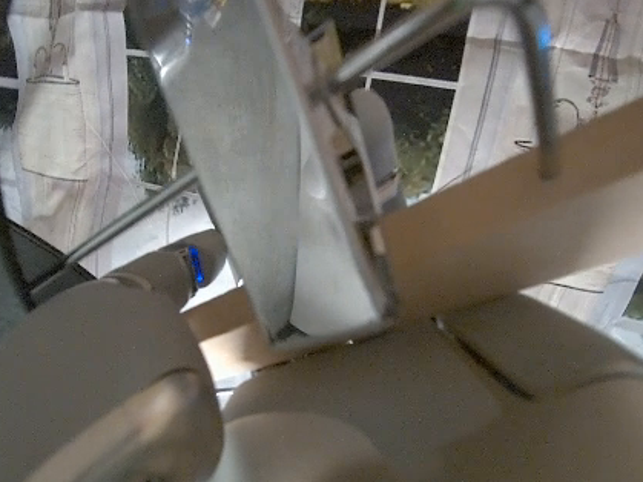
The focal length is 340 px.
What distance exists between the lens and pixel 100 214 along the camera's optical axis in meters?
0.400

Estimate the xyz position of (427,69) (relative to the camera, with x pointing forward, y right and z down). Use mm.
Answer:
(319, 91, -137)

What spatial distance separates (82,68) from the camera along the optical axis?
0.379 metres

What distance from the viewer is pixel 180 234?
1.224 ft

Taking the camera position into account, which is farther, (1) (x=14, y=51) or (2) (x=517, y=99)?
(1) (x=14, y=51)

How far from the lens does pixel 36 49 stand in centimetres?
40.7

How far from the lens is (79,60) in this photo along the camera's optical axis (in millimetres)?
377

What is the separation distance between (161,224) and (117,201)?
70mm

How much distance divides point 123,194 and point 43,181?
14.3cm

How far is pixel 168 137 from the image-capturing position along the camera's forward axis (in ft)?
1.216

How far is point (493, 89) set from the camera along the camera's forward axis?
31.6 cm

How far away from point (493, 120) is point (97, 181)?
17.14 inches

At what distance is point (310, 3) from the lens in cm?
33.2

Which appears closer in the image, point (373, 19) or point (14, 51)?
point (373, 19)

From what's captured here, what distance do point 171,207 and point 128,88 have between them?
0.442ft

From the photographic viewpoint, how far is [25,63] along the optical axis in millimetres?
417

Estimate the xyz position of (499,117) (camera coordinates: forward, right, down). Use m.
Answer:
(0.317, 0.151, -0.097)

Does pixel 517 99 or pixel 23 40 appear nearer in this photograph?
pixel 517 99

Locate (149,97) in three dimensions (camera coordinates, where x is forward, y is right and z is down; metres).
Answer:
(0.372, -0.193, -0.147)

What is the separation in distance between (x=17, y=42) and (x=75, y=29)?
0.118 meters

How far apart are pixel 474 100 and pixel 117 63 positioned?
0.372 metres
